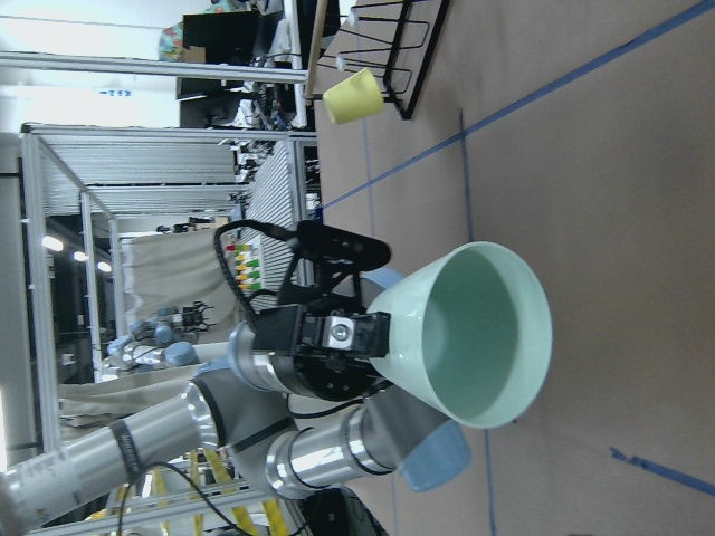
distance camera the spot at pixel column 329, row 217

147.0 cm

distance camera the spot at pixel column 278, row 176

230.6 cm

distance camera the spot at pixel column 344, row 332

34.2 cm

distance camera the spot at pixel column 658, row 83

45.3 cm

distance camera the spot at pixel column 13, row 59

121.7 cm

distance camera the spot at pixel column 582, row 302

55.9 cm

